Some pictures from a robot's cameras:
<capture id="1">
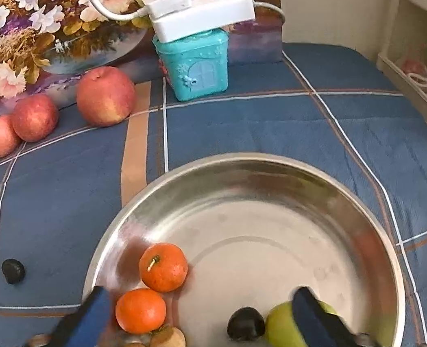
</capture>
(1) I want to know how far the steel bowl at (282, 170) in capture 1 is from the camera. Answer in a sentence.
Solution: Relative to the camera, the steel bowl at (282, 170) in capture 1 sits at a depth of 19.7 cm.
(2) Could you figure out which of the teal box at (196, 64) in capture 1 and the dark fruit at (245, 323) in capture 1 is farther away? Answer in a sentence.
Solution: Between the teal box at (196, 64) in capture 1 and the dark fruit at (245, 323) in capture 1, the more distant from the lens is the teal box.
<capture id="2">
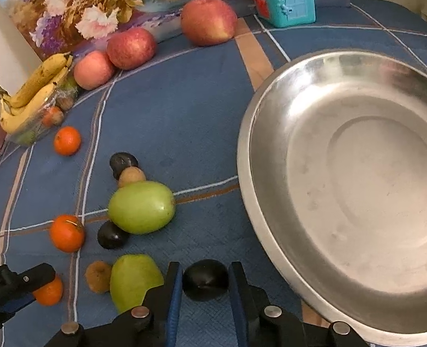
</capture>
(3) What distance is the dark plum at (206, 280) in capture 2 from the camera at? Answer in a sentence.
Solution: As far as I can tell, the dark plum at (206, 280) in capture 2 is 10.9 cm from the camera.
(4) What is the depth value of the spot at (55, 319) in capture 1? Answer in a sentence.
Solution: Seen from the camera, the spot at (55, 319) in capture 1 lies at a depth of 15.6 cm.
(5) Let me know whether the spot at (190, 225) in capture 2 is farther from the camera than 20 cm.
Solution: no
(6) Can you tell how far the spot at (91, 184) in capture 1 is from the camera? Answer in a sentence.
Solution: The estimated depth of the spot at (91, 184) in capture 1 from the camera is 23.1 cm.
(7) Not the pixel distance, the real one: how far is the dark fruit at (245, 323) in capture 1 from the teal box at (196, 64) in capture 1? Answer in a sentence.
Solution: The distance from the dark fruit at (245, 323) in capture 1 to the teal box at (196, 64) in capture 1 is 26.0 cm.
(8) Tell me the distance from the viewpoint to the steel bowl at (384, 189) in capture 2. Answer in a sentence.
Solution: Along the camera's viewing axis, the steel bowl at (384, 189) in capture 2 is 12.9 cm out.
